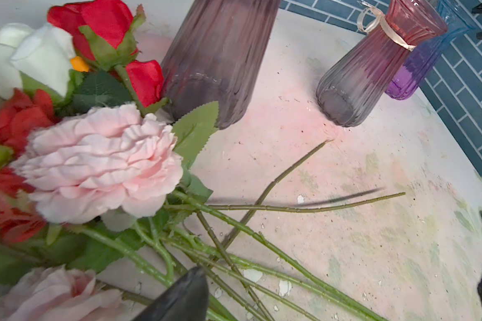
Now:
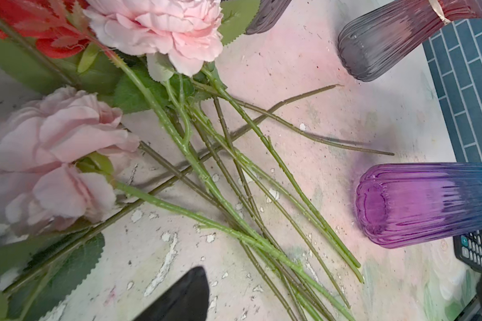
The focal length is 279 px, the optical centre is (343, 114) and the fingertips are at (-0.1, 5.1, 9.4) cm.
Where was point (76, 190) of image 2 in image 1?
out of view
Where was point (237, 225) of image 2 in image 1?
out of view
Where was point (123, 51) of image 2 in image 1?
[73, 222]
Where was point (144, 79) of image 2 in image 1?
[108, 233]
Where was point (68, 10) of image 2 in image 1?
[14, 199]
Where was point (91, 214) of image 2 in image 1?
out of view
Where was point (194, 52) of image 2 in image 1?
[150, 190]
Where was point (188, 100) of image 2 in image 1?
[167, 228]
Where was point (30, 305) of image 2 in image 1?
out of view
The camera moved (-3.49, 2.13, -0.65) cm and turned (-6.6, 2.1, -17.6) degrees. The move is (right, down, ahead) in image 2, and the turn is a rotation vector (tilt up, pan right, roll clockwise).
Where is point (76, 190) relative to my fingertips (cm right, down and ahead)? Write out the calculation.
Same point in image 1: out of view, so can't triangulate
Depth by eye ~ 14.9 cm
Right of the camera ~ -14.3 cm
Down from the camera ~ 3.7 cm
Offset = (right, down, depth) - fingertips = (-14.3, 3.7, 14.9) - (-0.1, 5.1, 9.4) = (-14.2, -1.4, 5.5) cm
Between the fingers? no
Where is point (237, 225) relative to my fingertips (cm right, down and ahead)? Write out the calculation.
Same point in image 1: out of view, so can't triangulate
Depth by eye ~ 25.1 cm
Right of the camera ~ -9.5 cm
Down from the camera ~ 9.2 cm
Offset = (right, down, depth) - fingertips = (-9.5, 9.2, 25.1) - (-0.1, 5.1, 9.4) = (-9.4, 4.1, 15.7) cm
Between the fingers? no
